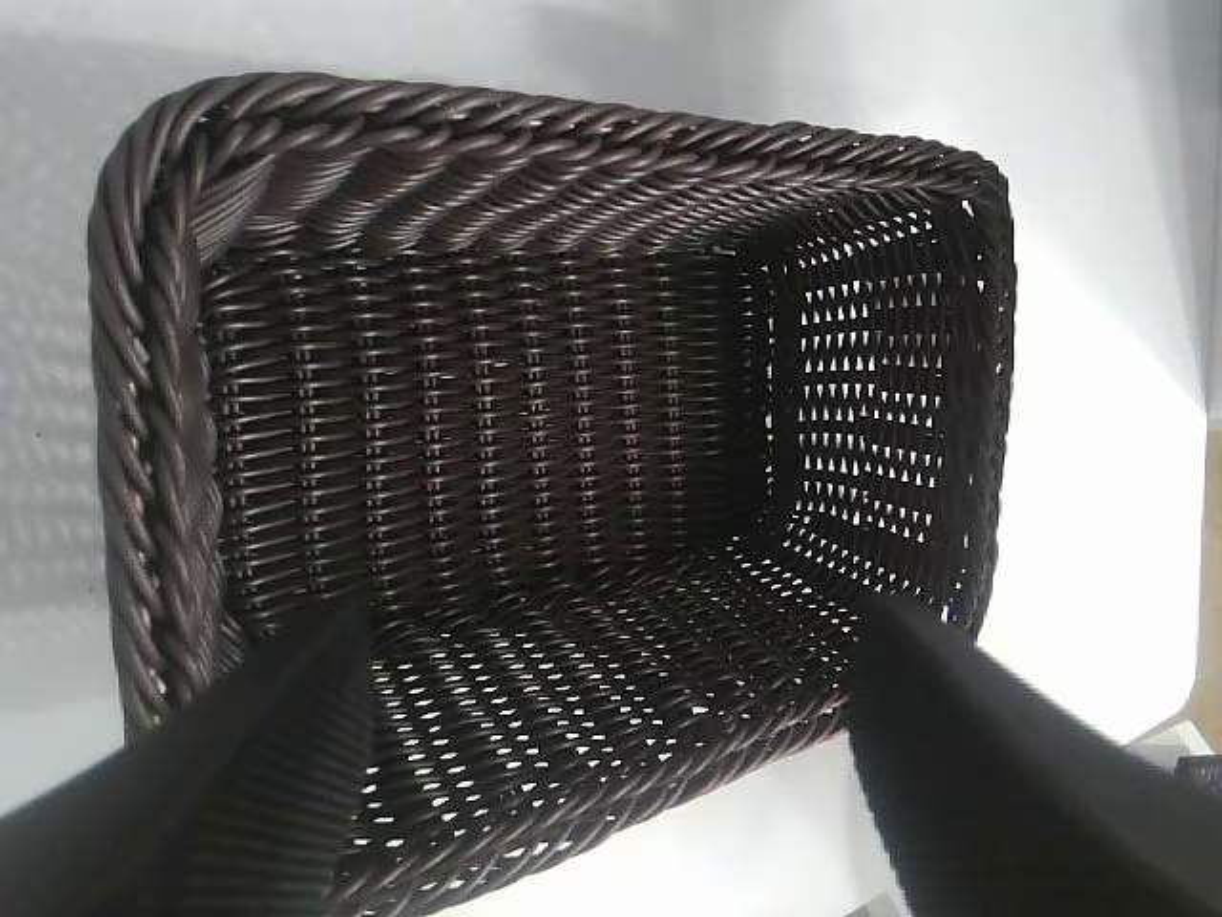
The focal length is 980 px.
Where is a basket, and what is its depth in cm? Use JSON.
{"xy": [596, 392], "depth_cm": 34.8}
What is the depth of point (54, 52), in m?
0.25
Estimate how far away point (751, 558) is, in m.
0.38
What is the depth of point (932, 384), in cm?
33.9
